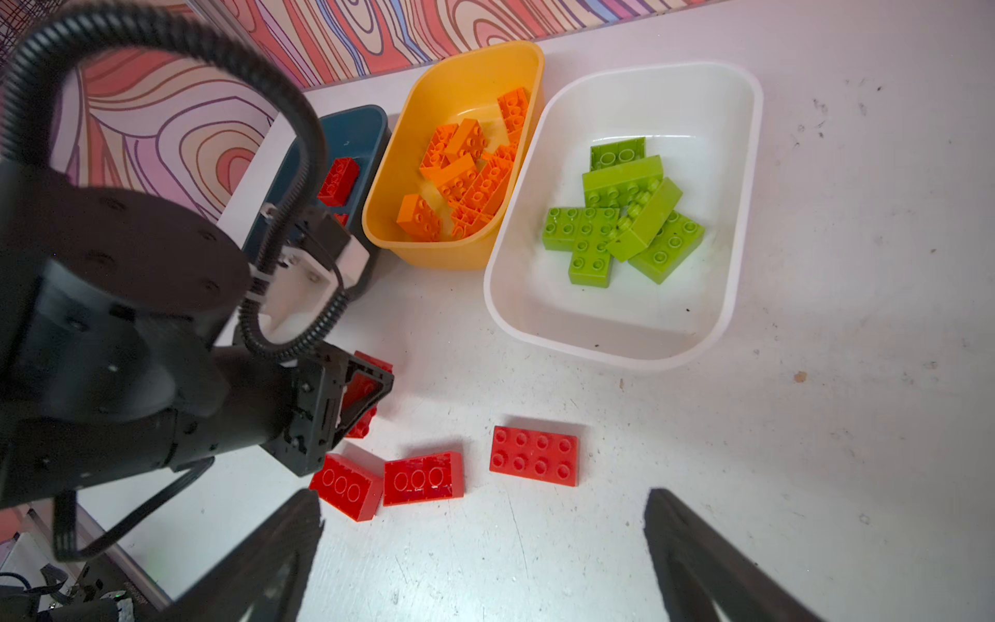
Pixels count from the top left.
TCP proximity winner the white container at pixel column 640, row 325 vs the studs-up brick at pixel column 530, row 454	the studs-up brick
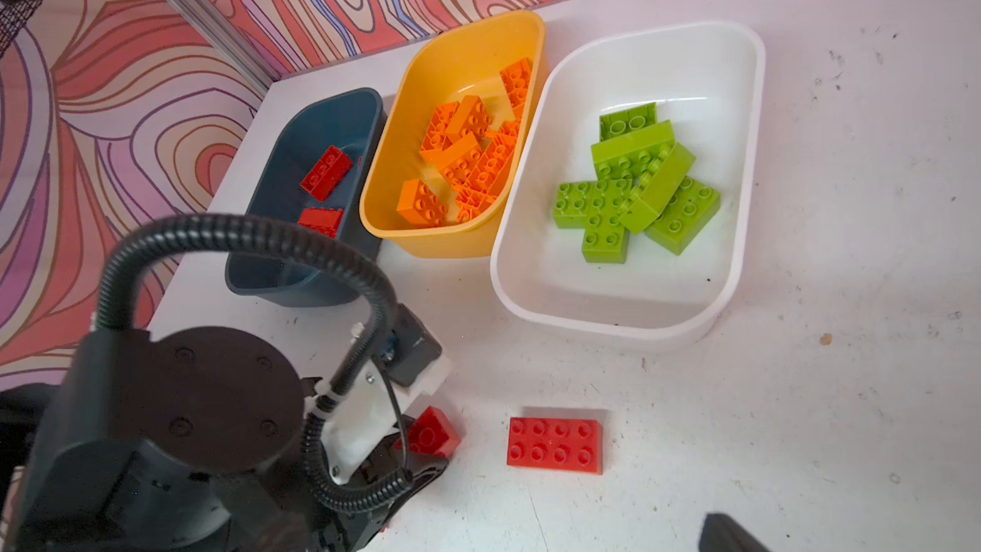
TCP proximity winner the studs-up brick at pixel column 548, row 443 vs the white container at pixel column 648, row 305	the studs-up brick
